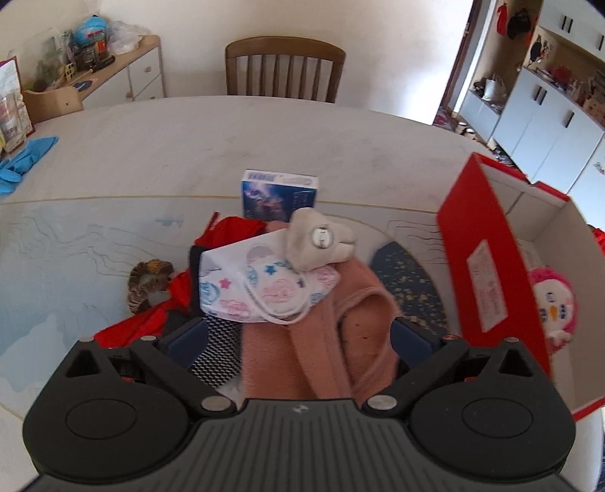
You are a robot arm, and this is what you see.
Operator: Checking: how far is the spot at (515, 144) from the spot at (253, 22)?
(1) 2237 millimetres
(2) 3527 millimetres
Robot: 1
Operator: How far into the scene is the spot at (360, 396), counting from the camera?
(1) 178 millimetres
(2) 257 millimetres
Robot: 1
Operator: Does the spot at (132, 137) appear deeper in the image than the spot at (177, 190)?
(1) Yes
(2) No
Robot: 1
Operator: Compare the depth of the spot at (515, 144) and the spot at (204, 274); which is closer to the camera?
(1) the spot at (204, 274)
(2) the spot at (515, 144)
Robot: 1
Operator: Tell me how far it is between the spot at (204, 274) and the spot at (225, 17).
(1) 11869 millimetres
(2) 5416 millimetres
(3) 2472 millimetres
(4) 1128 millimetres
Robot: 4
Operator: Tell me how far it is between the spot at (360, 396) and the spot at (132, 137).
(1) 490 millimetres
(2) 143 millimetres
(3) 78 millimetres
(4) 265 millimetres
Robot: 1
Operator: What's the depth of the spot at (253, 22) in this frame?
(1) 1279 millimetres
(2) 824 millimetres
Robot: 2
